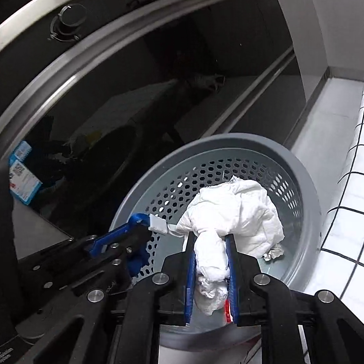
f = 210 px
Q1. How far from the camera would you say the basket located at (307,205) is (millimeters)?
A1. Looks like 151 millimeters.

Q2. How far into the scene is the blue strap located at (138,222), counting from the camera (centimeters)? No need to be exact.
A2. The blue strap located at (138,222) sits about 19 centimeters away.

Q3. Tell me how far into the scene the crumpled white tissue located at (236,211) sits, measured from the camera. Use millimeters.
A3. Close to 124 millimeters.

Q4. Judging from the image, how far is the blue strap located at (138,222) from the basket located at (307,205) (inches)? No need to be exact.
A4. About 6 inches, straight-line.

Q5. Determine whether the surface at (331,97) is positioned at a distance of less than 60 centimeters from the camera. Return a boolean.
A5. false

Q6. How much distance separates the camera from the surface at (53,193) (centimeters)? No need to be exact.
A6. I'd estimate 28 centimeters.

